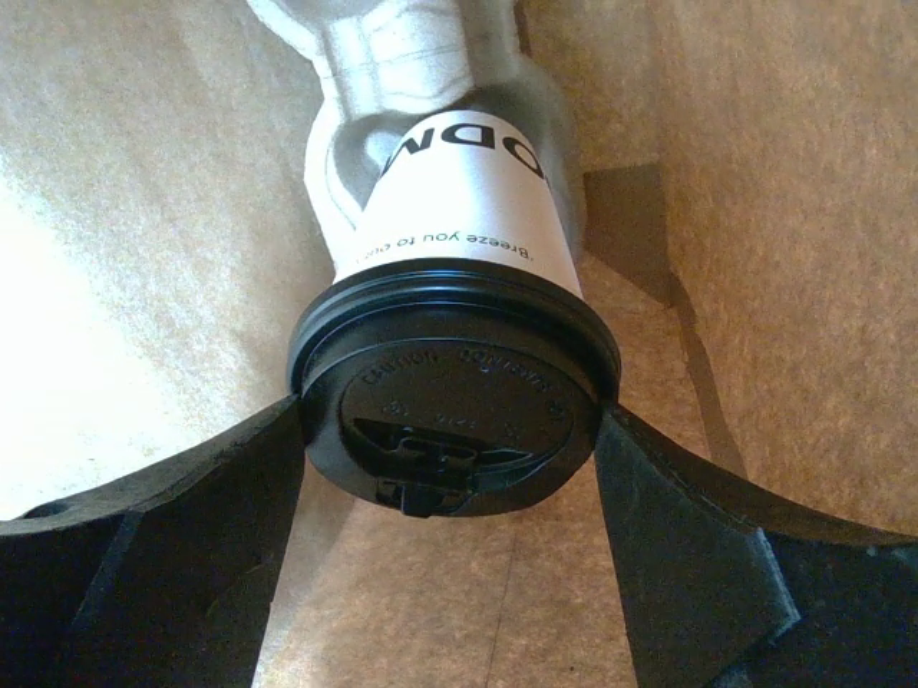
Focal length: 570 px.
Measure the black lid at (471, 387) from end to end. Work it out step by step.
True span ≈ 8.0 cm
Endpoints: (291, 387), (617, 387)
Apparent span = 617 - 291 = 326 px
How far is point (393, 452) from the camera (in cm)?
14.5
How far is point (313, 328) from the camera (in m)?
0.13
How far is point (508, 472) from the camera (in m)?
0.15
